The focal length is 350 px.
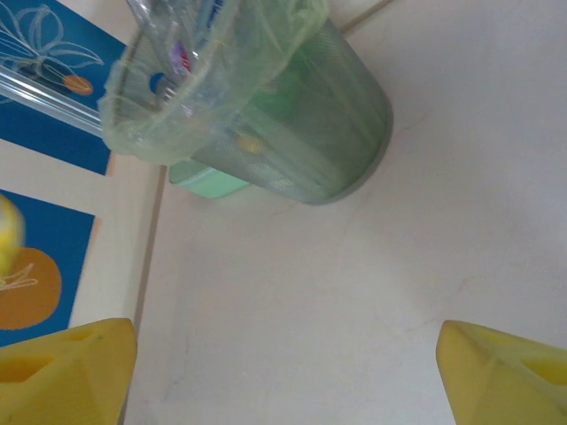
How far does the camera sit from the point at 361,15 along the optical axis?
583 millimetres

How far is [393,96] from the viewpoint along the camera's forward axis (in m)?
0.49

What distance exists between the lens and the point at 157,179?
38.75 inches

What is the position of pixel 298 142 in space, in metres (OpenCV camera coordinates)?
(0.018, -0.076, 0.379)

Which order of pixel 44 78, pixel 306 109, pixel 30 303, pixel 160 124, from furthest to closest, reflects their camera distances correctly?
1. pixel 44 78
2. pixel 30 303
3. pixel 306 109
4. pixel 160 124

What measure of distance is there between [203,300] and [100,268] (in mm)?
324

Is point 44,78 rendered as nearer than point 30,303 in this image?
No

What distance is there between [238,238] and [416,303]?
13.44 inches

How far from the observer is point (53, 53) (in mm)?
700

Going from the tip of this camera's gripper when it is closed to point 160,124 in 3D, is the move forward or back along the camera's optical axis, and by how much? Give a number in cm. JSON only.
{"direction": "forward", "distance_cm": 20.6}

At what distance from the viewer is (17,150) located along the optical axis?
738 millimetres

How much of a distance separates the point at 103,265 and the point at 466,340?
87.8cm

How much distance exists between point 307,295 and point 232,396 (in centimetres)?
20.2

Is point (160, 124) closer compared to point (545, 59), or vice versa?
point (160, 124)

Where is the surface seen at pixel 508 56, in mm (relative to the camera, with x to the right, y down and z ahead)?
(259, -179, 394)

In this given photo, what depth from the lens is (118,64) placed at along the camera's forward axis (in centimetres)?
45.0

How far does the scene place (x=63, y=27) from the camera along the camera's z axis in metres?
0.65

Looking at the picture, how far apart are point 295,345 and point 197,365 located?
227mm

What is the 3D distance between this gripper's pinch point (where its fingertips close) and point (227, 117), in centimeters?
25.7

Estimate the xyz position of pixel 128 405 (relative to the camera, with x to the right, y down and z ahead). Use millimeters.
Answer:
(-317, 402, 715)

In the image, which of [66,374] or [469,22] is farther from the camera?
[469,22]

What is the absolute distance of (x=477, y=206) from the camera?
0.37 meters

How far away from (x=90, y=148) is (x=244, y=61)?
29.34 inches

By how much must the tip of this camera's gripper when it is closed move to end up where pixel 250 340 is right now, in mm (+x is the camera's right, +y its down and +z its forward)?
(-50, 163, 441)

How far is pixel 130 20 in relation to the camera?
0.63 m

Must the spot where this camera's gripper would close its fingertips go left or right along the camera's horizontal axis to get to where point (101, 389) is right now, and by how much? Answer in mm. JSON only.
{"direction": "left", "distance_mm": 42}

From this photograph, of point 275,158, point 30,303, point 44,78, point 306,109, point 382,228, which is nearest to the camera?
point 306,109
